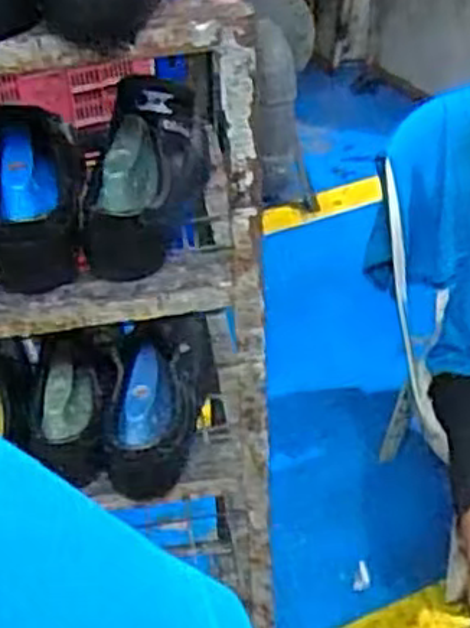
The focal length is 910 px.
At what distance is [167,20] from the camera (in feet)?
2.062

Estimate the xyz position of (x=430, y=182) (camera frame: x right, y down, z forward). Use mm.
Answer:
(328, -223, 1551)

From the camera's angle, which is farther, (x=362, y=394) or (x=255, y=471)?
(x=362, y=394)

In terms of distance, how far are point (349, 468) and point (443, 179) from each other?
2.090ft

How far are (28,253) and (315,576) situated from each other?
1.157 meters

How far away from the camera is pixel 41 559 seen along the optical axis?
0.245 metres

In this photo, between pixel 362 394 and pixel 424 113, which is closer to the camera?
pixel 424 113

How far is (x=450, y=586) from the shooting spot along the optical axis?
161.9 centimetres

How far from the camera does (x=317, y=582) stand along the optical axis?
1722 mm

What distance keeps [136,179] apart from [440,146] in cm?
88.3

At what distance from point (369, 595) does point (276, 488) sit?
0.270m

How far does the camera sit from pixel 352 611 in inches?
66.68

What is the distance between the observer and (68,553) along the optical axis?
26.2 centimetres

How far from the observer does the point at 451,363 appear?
1488 millimetres

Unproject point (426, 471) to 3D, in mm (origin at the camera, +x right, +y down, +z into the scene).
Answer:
(372, 305, 1829)

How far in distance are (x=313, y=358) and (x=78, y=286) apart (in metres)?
1.344

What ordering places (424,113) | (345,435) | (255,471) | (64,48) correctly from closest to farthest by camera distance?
(64,48)
(255,471)
(424,113)
(345,435)

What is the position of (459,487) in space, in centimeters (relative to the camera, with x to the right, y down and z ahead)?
(36.2, 27.9, 152.2)

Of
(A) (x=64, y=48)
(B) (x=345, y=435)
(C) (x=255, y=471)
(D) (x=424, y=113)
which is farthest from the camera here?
(B) (x=345, y=435)

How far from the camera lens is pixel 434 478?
1.804 metres

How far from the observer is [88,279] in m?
0.774

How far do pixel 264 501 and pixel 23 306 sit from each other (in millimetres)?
333
